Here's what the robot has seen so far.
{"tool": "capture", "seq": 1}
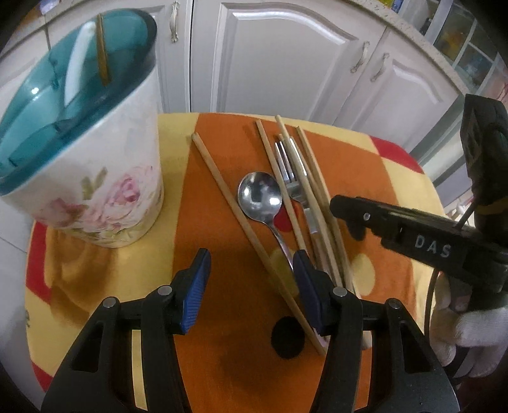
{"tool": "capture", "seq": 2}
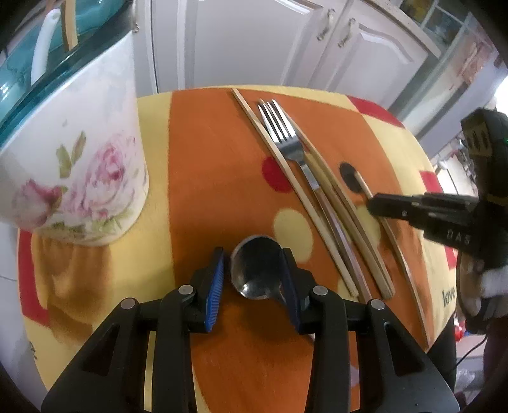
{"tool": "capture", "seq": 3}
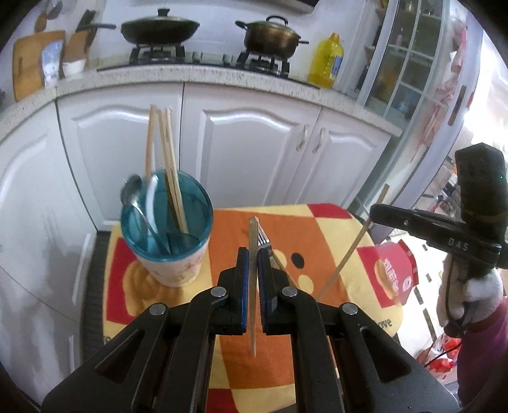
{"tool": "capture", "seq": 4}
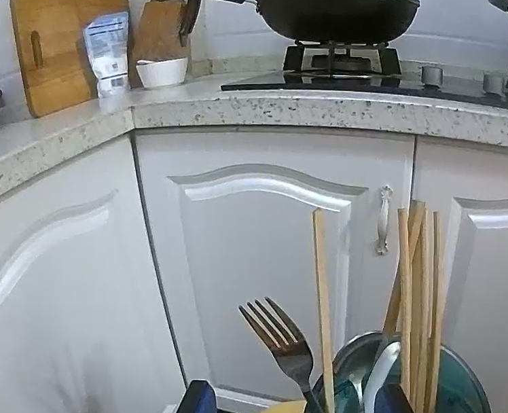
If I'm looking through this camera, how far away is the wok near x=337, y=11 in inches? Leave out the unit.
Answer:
26.8
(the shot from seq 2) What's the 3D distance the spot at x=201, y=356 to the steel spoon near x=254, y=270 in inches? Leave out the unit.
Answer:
2.8
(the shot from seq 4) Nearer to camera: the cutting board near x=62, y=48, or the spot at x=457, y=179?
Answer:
spot at x=457, y=179
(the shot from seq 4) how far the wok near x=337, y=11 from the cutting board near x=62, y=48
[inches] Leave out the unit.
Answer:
22.4
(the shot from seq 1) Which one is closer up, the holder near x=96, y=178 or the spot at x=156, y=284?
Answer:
holder near x=96, y=178
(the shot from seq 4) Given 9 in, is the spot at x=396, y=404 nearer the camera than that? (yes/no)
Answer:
yes
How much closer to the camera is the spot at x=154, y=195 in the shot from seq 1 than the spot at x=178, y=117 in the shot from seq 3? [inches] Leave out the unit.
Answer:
14.8
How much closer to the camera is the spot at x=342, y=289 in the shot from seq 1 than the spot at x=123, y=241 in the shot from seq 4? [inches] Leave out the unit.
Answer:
24.3
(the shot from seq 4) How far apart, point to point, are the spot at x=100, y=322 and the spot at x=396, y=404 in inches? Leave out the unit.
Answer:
24.9
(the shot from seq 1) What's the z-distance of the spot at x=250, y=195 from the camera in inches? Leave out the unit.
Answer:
6.1
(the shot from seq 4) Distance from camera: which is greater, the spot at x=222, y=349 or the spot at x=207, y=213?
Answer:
spot at x=222, y=349
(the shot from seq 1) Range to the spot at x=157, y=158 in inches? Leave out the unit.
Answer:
4.5
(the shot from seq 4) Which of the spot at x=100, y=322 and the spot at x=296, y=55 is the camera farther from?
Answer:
spot at x=296, y=55
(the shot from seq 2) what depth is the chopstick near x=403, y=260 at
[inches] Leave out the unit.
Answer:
5.9
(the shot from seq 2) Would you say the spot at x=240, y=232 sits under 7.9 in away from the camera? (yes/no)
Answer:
yes
